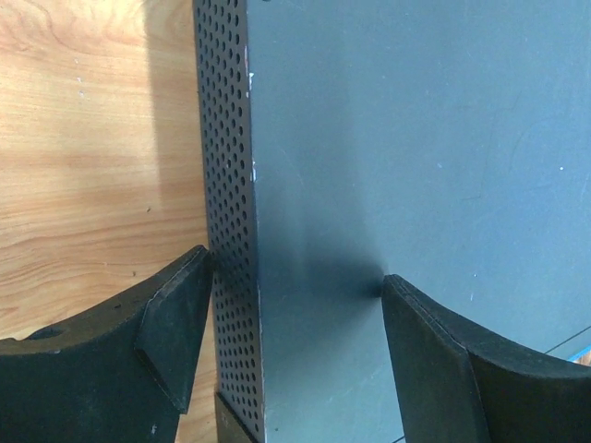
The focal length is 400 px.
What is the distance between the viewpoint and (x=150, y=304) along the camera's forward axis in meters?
0.096

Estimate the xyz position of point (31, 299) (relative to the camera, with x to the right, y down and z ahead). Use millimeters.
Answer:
(-84, 25, 127)

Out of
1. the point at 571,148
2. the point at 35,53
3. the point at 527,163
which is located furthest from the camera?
the point at 571,148

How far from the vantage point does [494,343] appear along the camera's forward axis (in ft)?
0.266

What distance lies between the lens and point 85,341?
7.0cm

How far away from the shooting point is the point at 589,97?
0.215 metres

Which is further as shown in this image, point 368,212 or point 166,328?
point 368,212

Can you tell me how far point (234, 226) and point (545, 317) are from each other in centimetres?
20.1

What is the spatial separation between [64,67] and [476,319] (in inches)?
7.69

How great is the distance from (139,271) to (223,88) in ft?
0.235

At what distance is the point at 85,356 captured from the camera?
6.5cm

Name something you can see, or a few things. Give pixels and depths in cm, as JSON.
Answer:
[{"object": "switch", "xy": [456, 138], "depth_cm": 16.0}]

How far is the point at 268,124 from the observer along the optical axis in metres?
0.113

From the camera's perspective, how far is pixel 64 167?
126 mm

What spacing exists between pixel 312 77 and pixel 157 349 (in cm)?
8.5

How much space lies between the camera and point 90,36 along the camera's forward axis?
0.124m

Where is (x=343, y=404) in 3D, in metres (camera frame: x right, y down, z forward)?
(0.018, 0.069, 0.149)

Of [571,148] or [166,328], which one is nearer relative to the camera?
[166,328]
